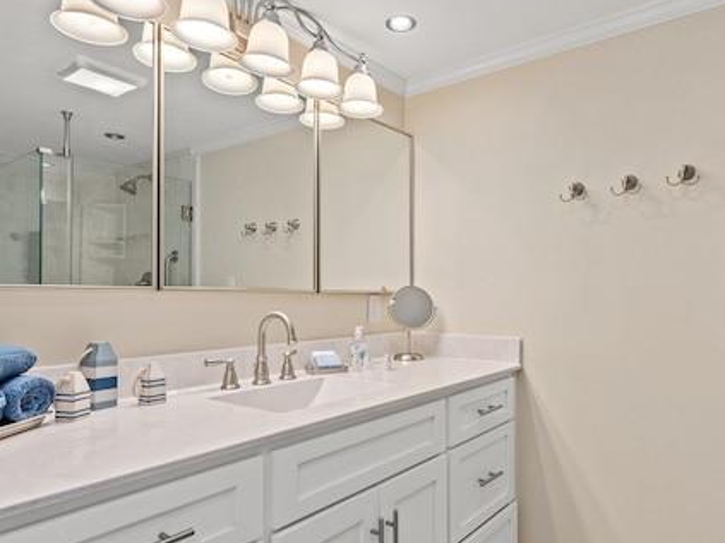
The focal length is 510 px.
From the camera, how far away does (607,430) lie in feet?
5.76

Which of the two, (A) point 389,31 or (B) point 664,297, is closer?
(B) point 664,297

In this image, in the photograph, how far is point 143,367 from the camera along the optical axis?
1454mm

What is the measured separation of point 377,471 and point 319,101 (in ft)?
4.68

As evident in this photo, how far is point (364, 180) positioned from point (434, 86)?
56 cm

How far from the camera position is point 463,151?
2227 millimetres

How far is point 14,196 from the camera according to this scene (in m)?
1.30

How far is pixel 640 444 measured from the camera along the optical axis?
168cm

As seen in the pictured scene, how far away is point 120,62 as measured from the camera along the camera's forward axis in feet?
4.90

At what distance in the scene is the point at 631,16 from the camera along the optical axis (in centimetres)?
176

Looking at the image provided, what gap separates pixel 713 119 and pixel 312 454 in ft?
5.26

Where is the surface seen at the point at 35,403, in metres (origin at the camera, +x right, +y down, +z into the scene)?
(-0.67, 0.28, 1.12)

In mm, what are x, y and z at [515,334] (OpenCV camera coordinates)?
(623, 258, 2012)

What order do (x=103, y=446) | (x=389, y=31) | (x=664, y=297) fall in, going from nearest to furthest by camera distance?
(x=103, y=446), (x=664, y=297), (x=389, y=31)

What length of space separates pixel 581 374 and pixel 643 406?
0.23 metres

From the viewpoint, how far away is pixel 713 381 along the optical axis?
60.6 inches

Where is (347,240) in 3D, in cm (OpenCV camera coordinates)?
(-5, -12, 215)

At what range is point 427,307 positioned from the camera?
219 cm

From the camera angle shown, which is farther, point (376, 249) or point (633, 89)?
point (376, 249)

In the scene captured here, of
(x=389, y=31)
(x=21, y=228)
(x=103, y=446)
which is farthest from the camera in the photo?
(x=389, y=31)

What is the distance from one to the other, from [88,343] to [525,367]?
1.49m

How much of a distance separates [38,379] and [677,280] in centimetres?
181

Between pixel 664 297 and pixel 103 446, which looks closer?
pixel 103 446
